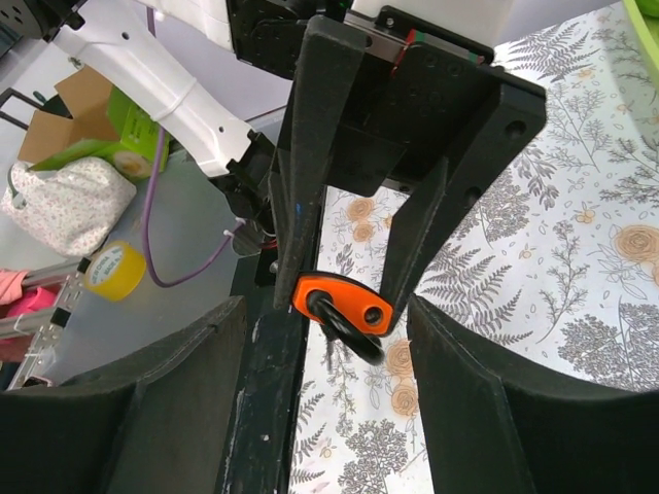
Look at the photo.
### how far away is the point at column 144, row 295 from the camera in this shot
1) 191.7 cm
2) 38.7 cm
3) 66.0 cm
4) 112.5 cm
3) 66.0 cm

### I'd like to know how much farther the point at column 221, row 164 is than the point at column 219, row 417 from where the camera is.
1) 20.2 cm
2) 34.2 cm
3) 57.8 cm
2) 34.2 cm

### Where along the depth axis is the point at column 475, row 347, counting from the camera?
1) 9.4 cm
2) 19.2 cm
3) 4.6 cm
1) 9.4 cm

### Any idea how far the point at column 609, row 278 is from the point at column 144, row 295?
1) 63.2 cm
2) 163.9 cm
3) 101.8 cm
1) 63.2 cm

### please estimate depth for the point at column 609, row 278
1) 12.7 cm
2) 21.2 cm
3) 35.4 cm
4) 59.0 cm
3) 35.4 cm

